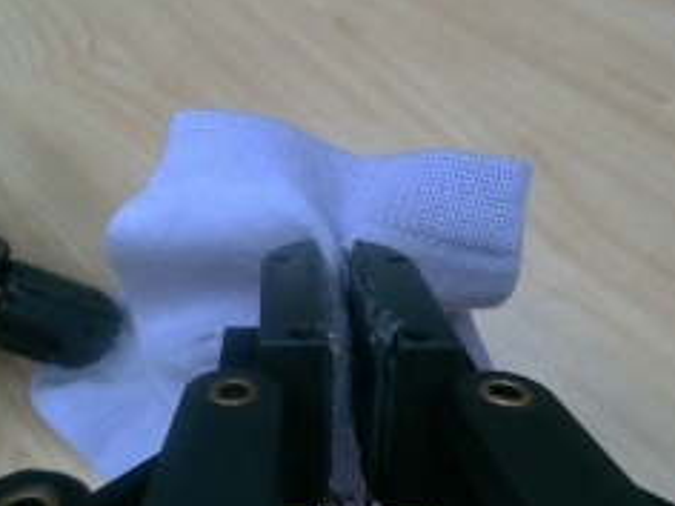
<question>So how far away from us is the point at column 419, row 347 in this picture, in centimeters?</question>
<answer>8 centimeters</answer>
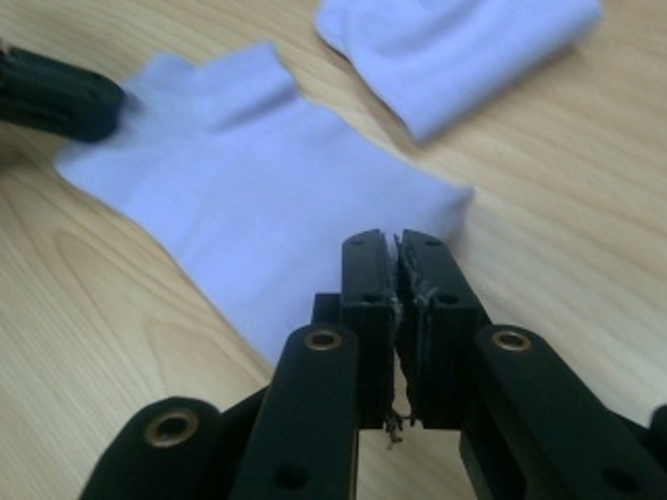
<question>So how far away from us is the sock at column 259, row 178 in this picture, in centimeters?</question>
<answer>17 centimeters</answer>
